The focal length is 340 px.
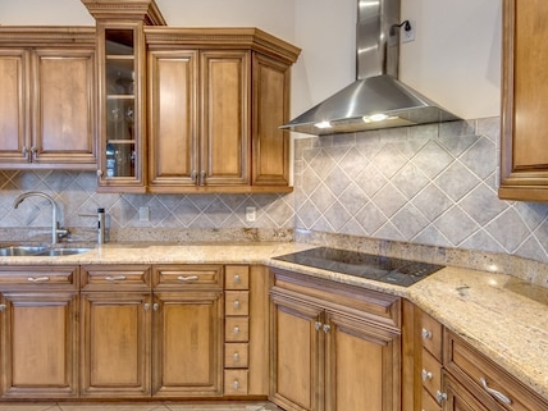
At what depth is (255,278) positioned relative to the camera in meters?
2.09

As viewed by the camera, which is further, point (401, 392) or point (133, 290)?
point (133, 290)

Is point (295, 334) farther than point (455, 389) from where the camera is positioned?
Yes

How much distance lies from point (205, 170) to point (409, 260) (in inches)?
55.1

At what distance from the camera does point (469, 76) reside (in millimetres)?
1921

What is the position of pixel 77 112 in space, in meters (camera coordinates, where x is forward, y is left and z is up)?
(2.20, 1.36, 0.64)

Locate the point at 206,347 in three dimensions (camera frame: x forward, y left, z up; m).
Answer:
(2.07, 0.42, -0.87)

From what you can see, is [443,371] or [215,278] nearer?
[443,371]

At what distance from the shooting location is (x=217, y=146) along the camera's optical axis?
2.29 m

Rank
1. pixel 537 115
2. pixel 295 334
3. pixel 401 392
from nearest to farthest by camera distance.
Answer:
1. pixel 537 115
2. pixel 401 392
3. pixel 295 334

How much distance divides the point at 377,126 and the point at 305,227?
90 cm

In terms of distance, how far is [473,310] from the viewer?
1.34 meters

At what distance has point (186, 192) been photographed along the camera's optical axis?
229 cm

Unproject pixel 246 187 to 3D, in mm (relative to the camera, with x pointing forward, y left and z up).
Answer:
(2338, 202, 126)

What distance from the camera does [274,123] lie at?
248 cm

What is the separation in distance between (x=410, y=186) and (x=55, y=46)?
2.49m

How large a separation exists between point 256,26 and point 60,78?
1499 mm

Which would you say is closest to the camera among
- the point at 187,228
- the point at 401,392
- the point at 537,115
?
the point at 537,115

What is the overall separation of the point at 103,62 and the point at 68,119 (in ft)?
1.52

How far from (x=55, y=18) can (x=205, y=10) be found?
1180 millimetres

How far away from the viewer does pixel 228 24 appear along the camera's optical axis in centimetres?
263

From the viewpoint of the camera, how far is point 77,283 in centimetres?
195

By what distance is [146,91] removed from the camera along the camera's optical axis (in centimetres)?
220
